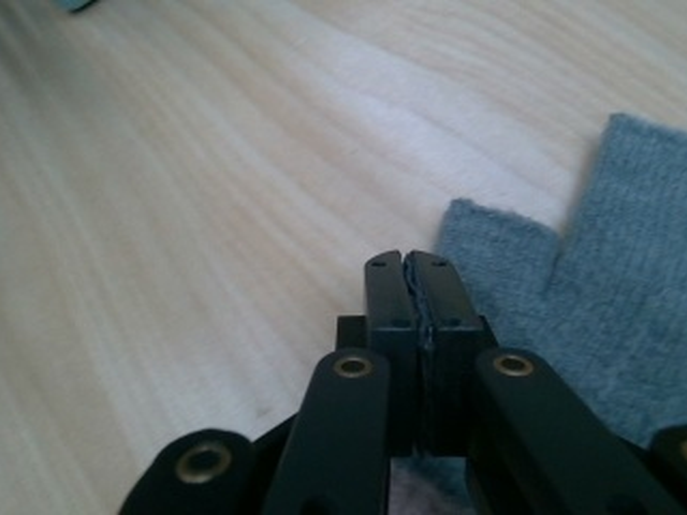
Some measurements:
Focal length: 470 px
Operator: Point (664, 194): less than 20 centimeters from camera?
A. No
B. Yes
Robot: B. Yes
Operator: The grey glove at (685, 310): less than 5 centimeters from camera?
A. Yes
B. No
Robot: B. No
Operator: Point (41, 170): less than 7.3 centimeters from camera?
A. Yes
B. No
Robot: B. No
